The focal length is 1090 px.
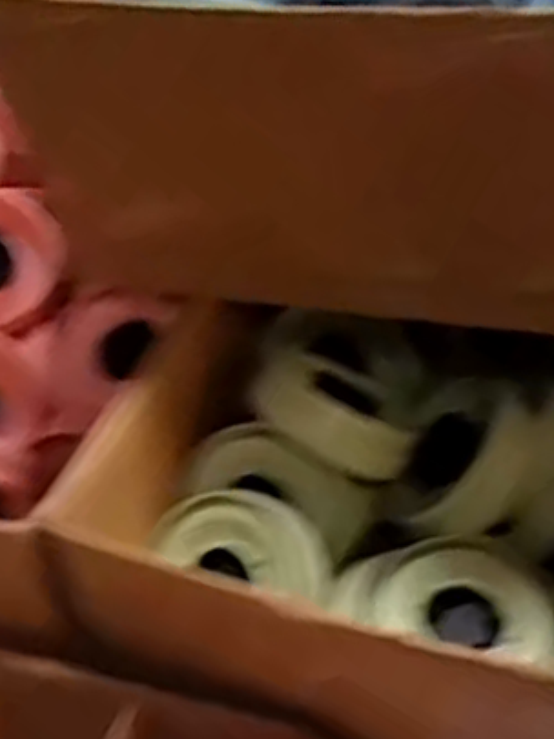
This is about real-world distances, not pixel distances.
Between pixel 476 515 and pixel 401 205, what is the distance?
26.5 centimetres

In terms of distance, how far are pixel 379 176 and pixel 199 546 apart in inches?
11.46

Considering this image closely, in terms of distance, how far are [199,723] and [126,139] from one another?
401 millimetres

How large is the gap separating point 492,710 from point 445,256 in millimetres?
299

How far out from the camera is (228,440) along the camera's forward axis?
815 millimetres

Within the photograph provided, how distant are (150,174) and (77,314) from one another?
9.35 inches

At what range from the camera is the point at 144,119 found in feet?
2.515

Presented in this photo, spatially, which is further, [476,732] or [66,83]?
[66,83]

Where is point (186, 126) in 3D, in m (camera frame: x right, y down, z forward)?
(-0.061, -0.166, 0.754)

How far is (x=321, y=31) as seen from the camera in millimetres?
639

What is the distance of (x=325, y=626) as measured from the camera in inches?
24.58

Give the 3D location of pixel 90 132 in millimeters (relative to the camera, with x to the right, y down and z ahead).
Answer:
(-133, -170, 796)

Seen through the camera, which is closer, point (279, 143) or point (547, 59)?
point (547, 59)

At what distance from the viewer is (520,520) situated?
0.843 m

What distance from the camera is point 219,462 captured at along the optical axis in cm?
82.1

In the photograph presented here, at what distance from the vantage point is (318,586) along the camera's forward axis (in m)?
0.772

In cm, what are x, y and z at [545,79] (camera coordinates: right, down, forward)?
(15.3, -16.5, 60.5)

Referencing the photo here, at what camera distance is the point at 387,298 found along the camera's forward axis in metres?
0.794

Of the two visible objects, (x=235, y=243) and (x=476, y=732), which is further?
(x=235, y=243)

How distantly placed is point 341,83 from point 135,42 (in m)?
0.146

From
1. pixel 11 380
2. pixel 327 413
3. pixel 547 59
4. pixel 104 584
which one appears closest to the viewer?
pixel 547 59

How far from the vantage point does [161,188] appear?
0.809 meters

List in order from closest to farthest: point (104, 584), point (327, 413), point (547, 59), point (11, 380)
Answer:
1. point (547, 59)
2. point (104, 584)
3. point (327, 413)
4. point (11, 380)
